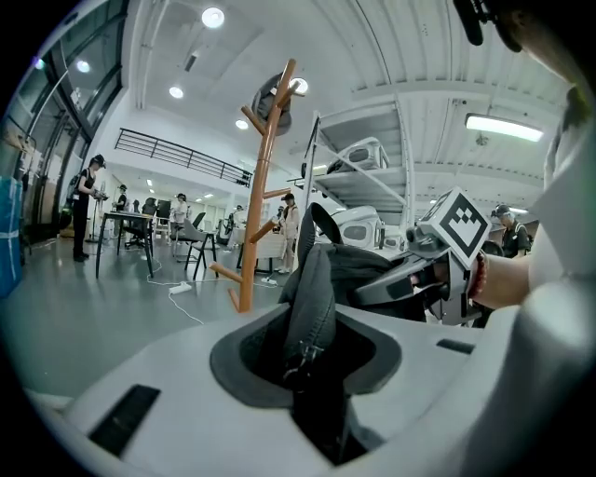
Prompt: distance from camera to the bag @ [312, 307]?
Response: 3.5 inches.

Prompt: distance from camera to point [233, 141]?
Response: 194.3 inches.

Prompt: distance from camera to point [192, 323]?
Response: 30.7 inches.

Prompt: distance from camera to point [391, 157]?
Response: 40.6 inches.

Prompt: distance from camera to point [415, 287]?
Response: 4.8 inches.

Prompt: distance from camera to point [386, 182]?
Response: 27.9 inches.

